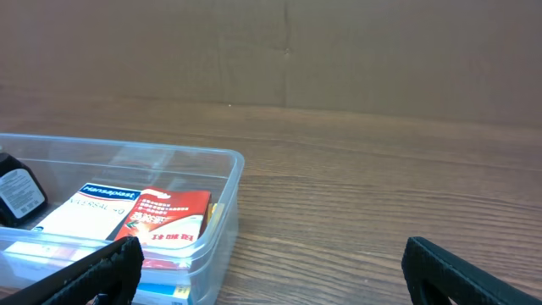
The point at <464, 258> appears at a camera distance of 28.7 centimetres.
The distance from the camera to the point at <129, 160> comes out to 31.3 centimetres.
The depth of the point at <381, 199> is 36.6 centimetres.
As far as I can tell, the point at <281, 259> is 29.0 centimetres from the camera.
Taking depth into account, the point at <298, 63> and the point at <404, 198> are 34.2 centimetres apart.
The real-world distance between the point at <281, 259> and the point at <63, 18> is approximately 72.7 centimetres.
